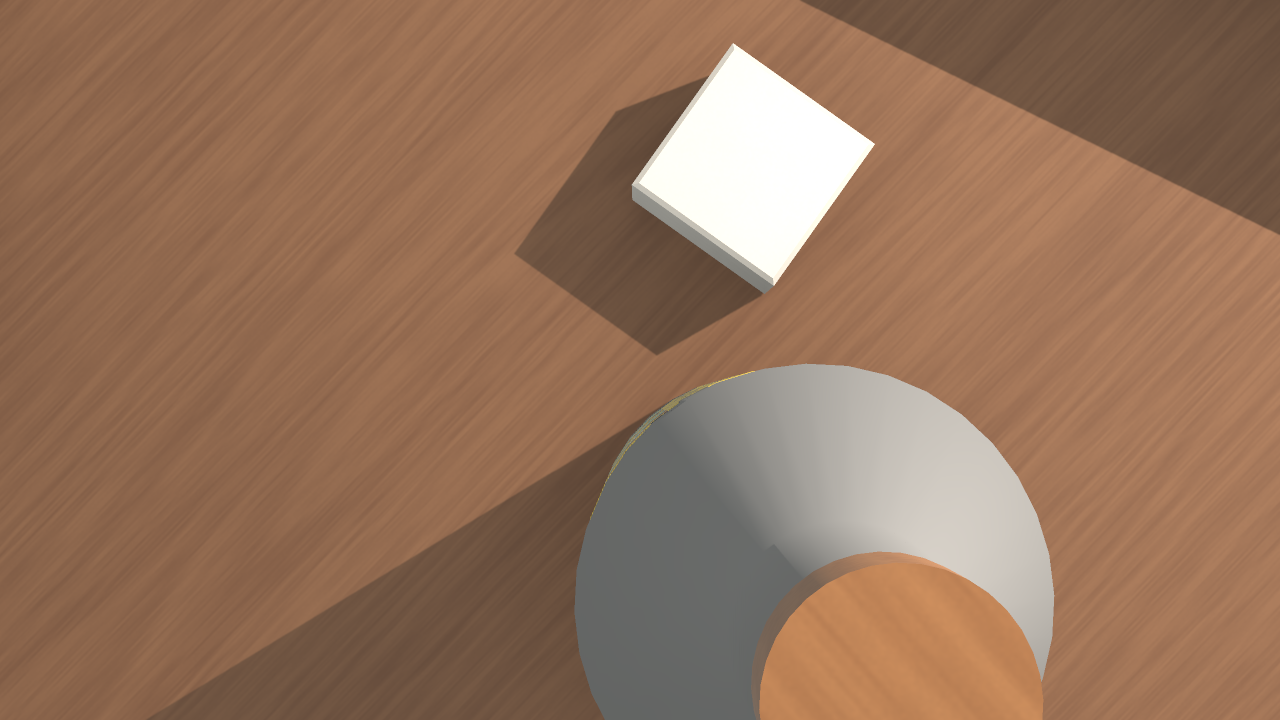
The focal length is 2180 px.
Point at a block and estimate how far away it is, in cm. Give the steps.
Pixel: (750, 169)
Opposite edges: (696, 244), (803, 93)
Size in pixels = sqrt((803 - 696)**2 + (244 - 93)**2) = 185 px
Real size ~ 4.2 cm
Distance = focal length * real size / size in pixels = 2180 * 4.2 / 185 = 49.5 cm
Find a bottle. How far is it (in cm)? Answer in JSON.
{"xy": [810, 561], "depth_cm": 26.2}
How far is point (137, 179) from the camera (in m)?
0.533
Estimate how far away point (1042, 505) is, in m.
0.531
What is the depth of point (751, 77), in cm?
49.3
